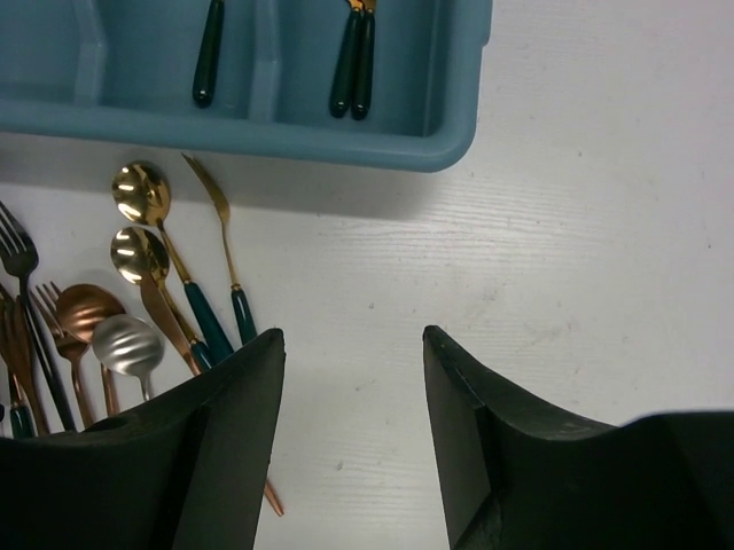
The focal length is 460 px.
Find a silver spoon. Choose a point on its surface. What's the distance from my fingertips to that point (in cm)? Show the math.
Where the fingertips would meet: pixel (353, 337), depth ~ 14.9 cm
Silver spoon: pixel (126, 343), depth ~ 32.9 cm
Forward = object depth - fingertip depth = 32.9 - 14.9 = 18.0 cm
Right of the fingertips ~ -17.2 cm
Down from the fingertips ~ 2.8 cm
Distance = sqrt(forward**2 + right**2 + down**2) = sqrt(18.0**2 + (-17.2)**2 + 2.8**2) = 25.1 cm
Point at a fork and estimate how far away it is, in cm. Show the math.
Position in the image: (70, 348)
Edges: (60, 357), (88, 346)
Size in pixels = sqrt((88 - 60)**2 + (357 - 346)**2) = 30 px
Physical size ~ 2.2 cm
Distance = focal length * physical size / size in pixels = 460 * 2.2 / 30 = 33.7 cm
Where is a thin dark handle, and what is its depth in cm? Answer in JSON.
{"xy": [204, 77], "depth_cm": 34.3}
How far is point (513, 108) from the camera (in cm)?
35.6
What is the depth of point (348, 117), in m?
0.35
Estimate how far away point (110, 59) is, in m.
0.31
